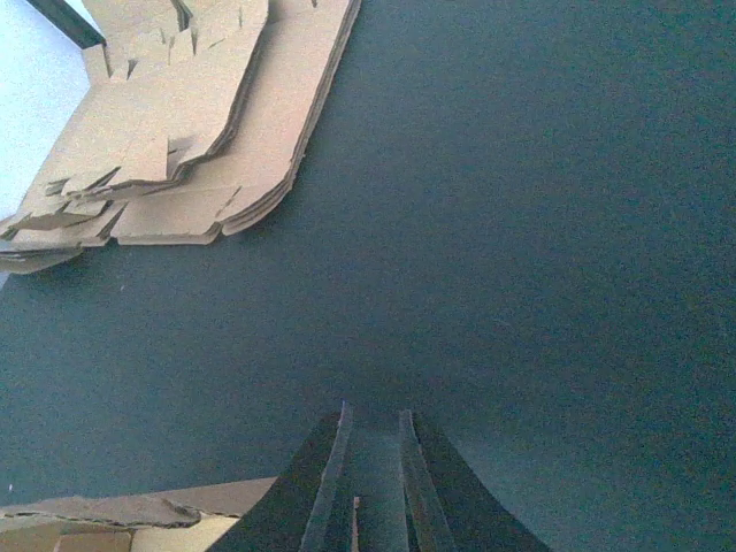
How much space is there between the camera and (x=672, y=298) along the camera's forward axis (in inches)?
8.75

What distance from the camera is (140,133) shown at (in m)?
0.556

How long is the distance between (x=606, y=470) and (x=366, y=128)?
1.012 feet

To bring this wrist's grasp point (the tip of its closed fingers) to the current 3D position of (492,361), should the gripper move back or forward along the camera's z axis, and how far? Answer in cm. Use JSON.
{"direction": "forward", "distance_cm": 15.5}

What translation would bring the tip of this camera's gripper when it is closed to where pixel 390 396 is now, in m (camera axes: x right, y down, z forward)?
(0.013, 0.038, 0.174)

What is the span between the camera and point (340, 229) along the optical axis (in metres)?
0.351

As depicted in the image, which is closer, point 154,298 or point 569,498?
point 569,498

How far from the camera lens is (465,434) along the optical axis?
24.0 cm

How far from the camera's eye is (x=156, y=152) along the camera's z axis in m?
0.460

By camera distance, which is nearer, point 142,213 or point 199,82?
point 142,213

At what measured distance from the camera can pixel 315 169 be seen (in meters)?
0.399

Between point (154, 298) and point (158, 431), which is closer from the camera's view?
point (158, 431)

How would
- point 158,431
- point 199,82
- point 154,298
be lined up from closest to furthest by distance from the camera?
point 158,431 < point 154,298 < point 199,82

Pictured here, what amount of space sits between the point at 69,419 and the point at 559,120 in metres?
0.474

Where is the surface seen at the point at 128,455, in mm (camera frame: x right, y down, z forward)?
(-184, 140, 349)

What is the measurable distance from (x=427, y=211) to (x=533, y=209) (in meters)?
0.072

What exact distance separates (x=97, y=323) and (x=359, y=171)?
1.014 feet

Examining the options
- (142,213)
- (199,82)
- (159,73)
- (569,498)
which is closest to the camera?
(569,498)

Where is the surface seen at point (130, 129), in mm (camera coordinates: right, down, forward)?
(-301, -192, 578)

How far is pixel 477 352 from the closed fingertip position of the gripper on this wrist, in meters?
0.173

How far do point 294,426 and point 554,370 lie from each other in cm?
16.2

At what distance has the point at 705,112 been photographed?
10.12 inches

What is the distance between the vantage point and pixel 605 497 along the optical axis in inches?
7.85

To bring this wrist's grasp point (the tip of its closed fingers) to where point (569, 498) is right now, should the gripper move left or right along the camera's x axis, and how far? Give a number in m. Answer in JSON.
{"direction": "right", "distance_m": 0.092}

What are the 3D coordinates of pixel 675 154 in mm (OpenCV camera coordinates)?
(178, -70, 254)

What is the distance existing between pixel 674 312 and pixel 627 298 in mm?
21

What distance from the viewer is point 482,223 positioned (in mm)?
294
